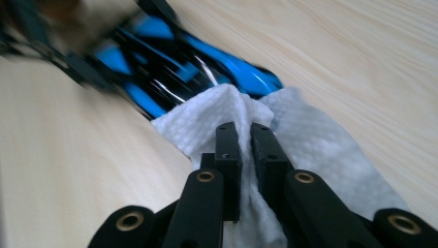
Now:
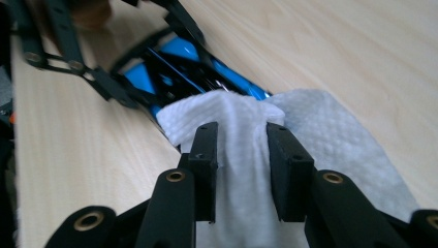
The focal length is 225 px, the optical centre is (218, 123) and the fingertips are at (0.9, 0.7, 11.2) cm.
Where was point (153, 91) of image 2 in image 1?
[129, 72]
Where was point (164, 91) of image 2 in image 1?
[139, 69]
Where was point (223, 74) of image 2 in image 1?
[198, 48]
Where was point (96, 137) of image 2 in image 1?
[74, 126]
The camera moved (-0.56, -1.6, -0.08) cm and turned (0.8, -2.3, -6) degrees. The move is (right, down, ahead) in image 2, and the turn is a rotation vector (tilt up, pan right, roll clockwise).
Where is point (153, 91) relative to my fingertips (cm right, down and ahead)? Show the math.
Same point in image 1: (129, 72)
Lens distortion: small
Without the rotation = (129, 72) rotated by (-0.8, 2.3, 6) degrees = (145, 68)
Parallax in y = 68 - 91 = -23 px
Pixels from centre = 68 - 123 = -55 px
Depth = (focal length * move down - pixels from centre * move ahead) / parallax = (225 * (-1.6) - (-55) * (-0.08)) / (-23) = (-360 - 4.4) / (-23) = -364.4 / (-23) = 15.8 cm
Right of the camera = (x - centre x) * depth / focal length = (153 - 218) * 15.8 / 225 = -4.6 cm
Down from the camera = (y - centre y) * depth / focal length = (91 - 123) * 15.8 / 225 = -2.2 cm
From the fingertips = (right, down, depth) - fingertips = (-4.6, -2.2, 15.8) - (0.9, 0.7, 11.2) = (-5.5, -2.9, 4.6) cm
Between the fingers? no
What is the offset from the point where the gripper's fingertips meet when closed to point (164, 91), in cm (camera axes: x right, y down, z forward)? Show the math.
Same point in image 1: (139, 69)
Lens distortion: small
Without the rotation = (139, 69) rotated by (-0.8, 2.3, 6) degrees = (155, 66)
Parallax in y = 66 - 91 = -25 px
Pixels from centre = 66 - 123 = -57 px
Depth = (focal length * move down - pixels from centre * move ahead) / parallax = (225 * (-1.6) - (-57) * (-0.08)) / (-25) = (-360 - 4.56) / (-25) = -364.56 / (-25) = 14.6 cm
Right of the camera = (x - centre x) * depth / focal length = (164 - 218) * 14.6 / 225 = -3.5 cm
Down from the camera = (y - centre y) * depth / focal length = (91 - 123) * 14.6 / 225 = -2.1 cm
From the fingertips = (right, down, depth) - fingertips = (-3.5, -2.1, 14.6) - (0.9, 0.7, 11.2) = (-4.4, -2.8, 3.4) cm
Between the fingers? no
